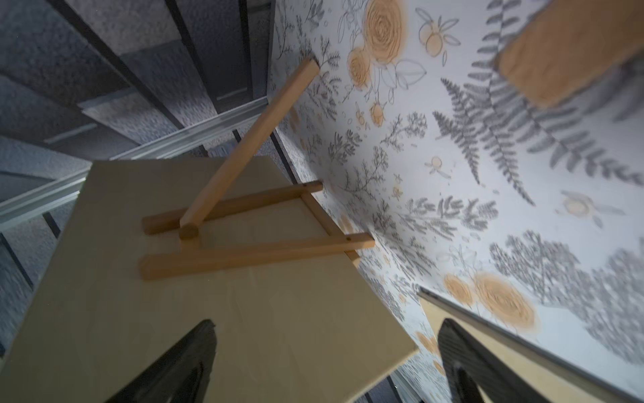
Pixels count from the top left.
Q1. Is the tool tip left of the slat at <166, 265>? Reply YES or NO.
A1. NO

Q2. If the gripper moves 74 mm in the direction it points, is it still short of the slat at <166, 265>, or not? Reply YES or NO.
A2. YES

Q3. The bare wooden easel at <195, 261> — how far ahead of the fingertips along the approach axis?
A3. 12.5 cm

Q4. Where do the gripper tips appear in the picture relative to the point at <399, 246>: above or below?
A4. below

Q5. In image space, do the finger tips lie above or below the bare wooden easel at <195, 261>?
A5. below

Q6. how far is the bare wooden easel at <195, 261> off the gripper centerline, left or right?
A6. 14.0 cm left

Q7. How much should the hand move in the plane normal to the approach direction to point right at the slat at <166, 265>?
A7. 16.5 cm left, 6.9 cm down

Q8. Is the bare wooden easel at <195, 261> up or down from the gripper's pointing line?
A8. down

